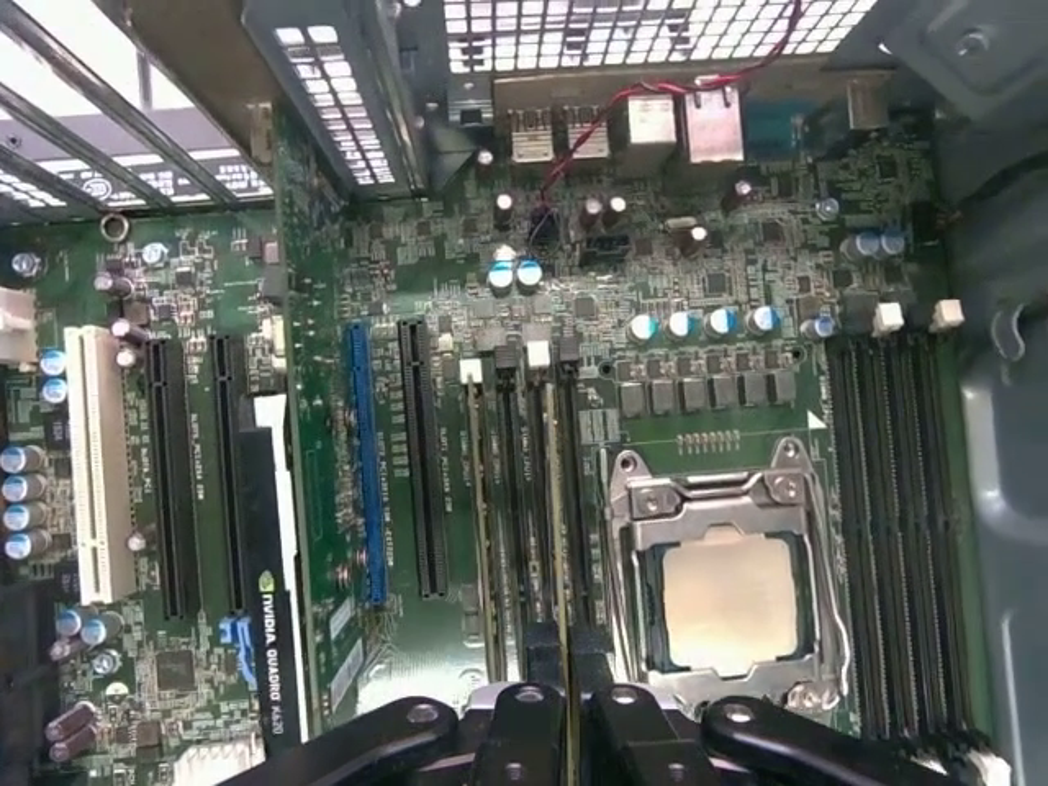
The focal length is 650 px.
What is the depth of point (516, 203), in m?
0.22
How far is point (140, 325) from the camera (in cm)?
21.1
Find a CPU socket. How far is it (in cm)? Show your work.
Location: (722, 605)
Endpoints: (611, 589), (833, 572)
Span in pixels = √((833 - 611)² + (589 - 572)²) = 223 px
Actual span ≈ 7.4 cm
Distance = focal length · actual span / span in pixels = 650 · 7.4 / 223 = 21.6 cm
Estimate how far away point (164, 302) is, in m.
0.21
